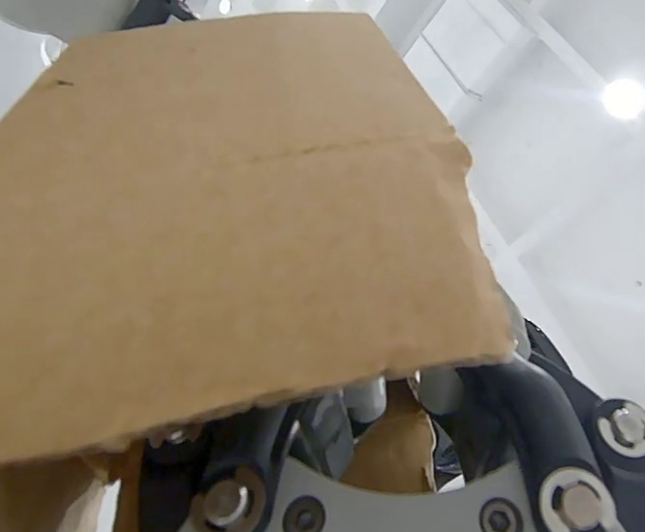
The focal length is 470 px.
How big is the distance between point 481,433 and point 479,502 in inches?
0.90

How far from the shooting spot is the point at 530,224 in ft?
18.31

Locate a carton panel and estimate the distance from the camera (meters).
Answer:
[165,235], 0.066 meters

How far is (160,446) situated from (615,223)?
227.65 inches

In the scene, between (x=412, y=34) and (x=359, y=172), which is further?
(x=412, y=34)

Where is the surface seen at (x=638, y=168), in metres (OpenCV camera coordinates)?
(3.485, -1.041, 4.551)

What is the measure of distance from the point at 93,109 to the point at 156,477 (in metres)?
0.06

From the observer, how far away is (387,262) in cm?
6.0

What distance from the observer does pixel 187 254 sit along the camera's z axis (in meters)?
0.06

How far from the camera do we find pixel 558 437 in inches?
2.78

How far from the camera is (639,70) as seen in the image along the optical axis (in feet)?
14.62

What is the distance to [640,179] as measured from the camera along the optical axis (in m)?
4.55

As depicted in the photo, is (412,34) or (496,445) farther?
(412,34)

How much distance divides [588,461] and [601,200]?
5.81m

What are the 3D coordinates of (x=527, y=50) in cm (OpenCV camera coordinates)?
(264.9, -278.9, 542.7)

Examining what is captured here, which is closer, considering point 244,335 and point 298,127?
point 244,335

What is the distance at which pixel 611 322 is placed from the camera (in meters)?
4.89

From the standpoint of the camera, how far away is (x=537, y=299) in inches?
217.30
